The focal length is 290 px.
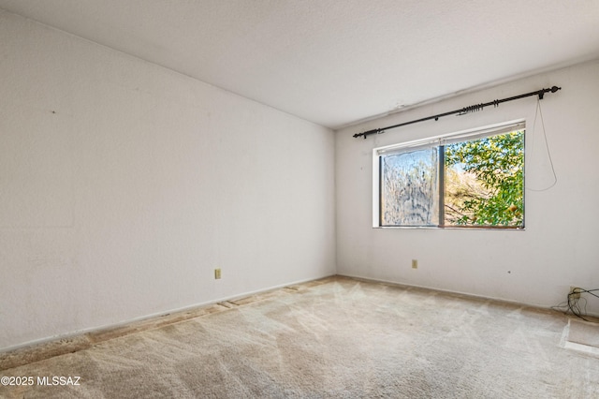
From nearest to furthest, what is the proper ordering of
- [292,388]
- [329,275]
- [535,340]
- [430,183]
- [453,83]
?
[292,388] < [535,340] < [453,83] < [430,183] < [329,275]

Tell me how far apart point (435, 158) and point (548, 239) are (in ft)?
4.95

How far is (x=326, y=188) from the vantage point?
474 cm

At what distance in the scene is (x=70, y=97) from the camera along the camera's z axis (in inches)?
91.6

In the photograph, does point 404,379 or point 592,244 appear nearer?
point 404,379

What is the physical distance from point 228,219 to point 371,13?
2.41m

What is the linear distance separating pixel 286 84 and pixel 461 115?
214cm

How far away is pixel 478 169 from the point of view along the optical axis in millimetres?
3729

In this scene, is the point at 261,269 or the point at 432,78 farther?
the point at 261,269

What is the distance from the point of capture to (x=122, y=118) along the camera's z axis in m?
2.59

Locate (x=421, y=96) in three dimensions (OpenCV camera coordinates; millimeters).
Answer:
(1496, -1267, 3576)

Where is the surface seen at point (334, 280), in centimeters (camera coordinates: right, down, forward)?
(52, 120, 432)

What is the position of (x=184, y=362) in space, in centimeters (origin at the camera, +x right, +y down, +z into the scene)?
(-72, 103, 184)

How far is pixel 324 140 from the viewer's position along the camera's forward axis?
4754mm

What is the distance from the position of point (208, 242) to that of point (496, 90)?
11.9 feet

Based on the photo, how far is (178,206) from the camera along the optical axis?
2930mm

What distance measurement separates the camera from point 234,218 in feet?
11.2

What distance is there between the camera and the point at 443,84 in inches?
129

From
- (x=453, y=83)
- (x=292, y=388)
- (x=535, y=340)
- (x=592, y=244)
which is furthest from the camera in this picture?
(x=453, y=83)

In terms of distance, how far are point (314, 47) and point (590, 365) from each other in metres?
2.98

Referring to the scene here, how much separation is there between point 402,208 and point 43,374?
401 centimetres

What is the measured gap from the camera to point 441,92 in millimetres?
3475

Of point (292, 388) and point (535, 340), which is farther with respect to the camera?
point (535, 340)
